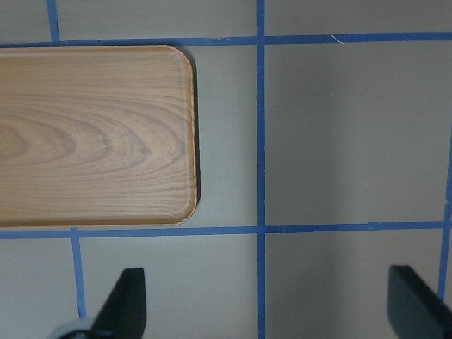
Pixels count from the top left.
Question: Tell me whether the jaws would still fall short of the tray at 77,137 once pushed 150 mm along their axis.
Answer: Yep.

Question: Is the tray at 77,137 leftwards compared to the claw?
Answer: Yep.

